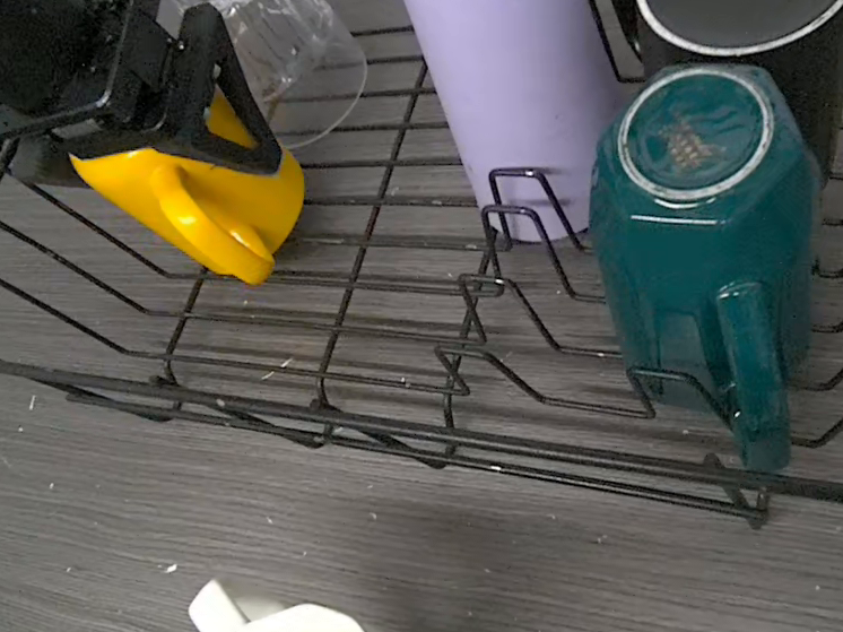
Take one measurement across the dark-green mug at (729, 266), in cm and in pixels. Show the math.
Actual size ≈ 6.9 cm
Opposite edges: (598, 258), (809, 272)
Apparent size = √((809 − 598)² + (272 − 258)²) = 211 px
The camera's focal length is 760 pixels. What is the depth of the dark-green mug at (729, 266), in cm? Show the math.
Depth = focal length × actual size / apparent size = 760 × 6.9 / 211 = 24.9 cm
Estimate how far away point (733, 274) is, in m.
0.235
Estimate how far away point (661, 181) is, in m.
0.229
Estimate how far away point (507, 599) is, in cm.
34.1
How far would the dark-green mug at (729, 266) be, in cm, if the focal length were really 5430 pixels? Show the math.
Depth = focal length × actual size / apparent size = 5430 × 6.9 / 211 = 177.6 cm
